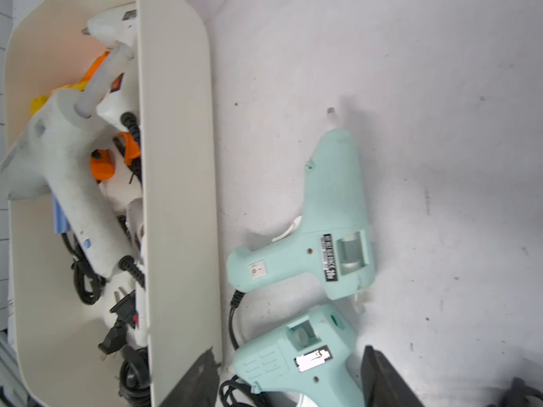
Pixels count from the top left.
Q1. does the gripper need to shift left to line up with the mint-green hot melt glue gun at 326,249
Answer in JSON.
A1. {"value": false}

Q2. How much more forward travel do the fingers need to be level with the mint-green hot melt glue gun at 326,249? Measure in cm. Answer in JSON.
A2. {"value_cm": 7.6}

